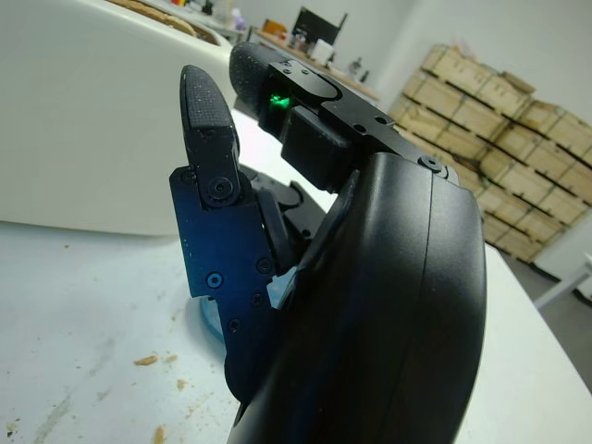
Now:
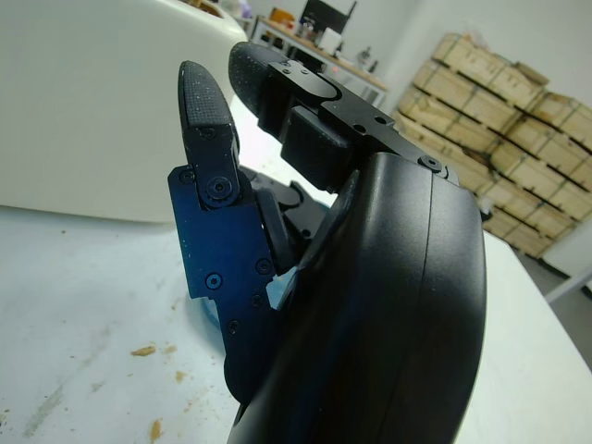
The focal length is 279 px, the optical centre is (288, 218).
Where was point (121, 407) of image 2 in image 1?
[126, 415]
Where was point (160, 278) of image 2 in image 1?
[160, 290]
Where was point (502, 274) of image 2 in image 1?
[491, 279]
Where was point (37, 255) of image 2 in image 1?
[42, 270]
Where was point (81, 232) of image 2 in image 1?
[84, 246]
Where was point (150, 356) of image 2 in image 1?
[152, 365]
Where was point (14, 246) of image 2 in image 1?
[19, 261]
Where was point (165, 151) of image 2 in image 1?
[165, 168]
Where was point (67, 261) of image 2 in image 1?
[70, 275]
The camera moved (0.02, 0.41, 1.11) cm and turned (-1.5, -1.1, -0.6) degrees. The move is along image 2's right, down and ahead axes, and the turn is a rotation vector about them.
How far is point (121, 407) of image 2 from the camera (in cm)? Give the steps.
Same point in image 1: (126, 415)
Lens distortion: small
Without the rotation = (126, 415) rotated by (1.5, 1.1, 0.6) degrees = (134, 401)
Parallax in x = 134 - 121 = 13 px
Pixels from centre = 134 - 288 = -154 px
Depth = (focal length × move right - pixels from centre × move ahead) / parallax = (279 × 0.02 - (-154) × 1.11) / 13 = (5.58 - (-170.94)) / 13 = 176.52 / 13 = 13.6 cm
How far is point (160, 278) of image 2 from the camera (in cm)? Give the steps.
Same point in image 1: (160, 290)
Lens distortion: small
Without the rotation = (160, 290) rotated by (1.5, 1.1, 0.6) degrees = (167, 280)
Parallax in x = 167 - 160 = 7 px, too small to triangulate
Depth by eye ≈ 20.4 cm
